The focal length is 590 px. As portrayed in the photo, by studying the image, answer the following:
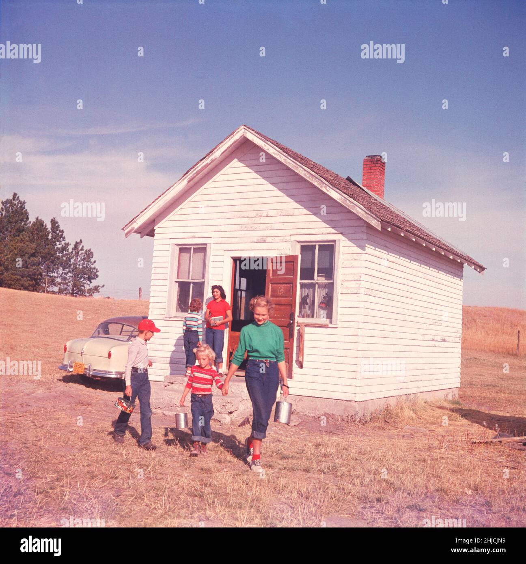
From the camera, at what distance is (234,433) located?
9695 millimetres

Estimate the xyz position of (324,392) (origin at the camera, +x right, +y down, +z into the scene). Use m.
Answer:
(1.17, 2.09, 11.24)

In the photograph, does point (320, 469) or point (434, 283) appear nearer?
point (320, 469)

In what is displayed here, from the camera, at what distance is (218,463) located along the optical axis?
743 centimetres

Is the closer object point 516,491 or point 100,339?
point 516,491

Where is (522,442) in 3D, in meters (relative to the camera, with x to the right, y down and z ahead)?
(3.91, 2.41, 8.93)

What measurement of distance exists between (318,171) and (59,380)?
327 inches

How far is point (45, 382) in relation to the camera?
14.3 meters

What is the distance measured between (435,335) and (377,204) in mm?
3797

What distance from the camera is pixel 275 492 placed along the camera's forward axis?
6047mm

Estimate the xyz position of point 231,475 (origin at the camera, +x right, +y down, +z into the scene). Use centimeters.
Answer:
(-35, 218, 667)

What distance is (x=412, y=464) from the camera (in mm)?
7641

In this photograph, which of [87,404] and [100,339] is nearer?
[87,404]

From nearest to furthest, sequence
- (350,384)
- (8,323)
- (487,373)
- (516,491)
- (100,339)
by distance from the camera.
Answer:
(516,491)
(350,384)
(100,339)
(487,373)
(8,323)

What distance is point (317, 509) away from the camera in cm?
546

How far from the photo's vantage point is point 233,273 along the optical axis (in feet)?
41.8

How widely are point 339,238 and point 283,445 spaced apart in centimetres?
438

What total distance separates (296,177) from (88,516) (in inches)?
332

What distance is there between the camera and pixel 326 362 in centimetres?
1130

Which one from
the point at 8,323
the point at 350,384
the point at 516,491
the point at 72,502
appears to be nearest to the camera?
the point at 72,502

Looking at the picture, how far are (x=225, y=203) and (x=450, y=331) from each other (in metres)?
7.53

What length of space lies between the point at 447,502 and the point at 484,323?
167 ft

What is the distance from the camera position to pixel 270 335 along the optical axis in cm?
711
